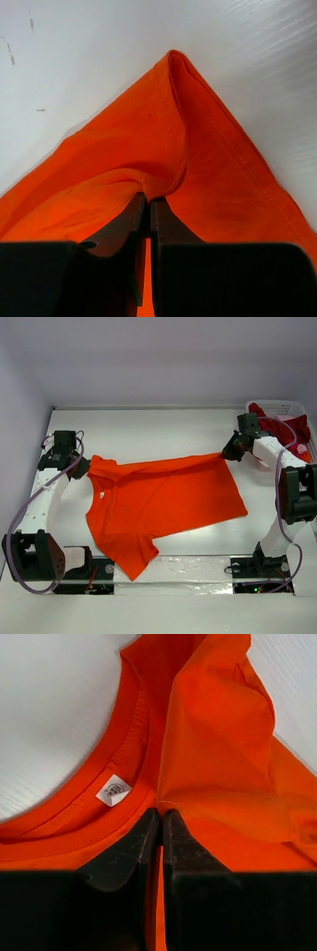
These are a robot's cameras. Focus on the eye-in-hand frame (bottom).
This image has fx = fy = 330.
Q: Determine whether the small white label at <114, 791> is narrower than 3.9 cm. Answer yes or no.
A: Yes
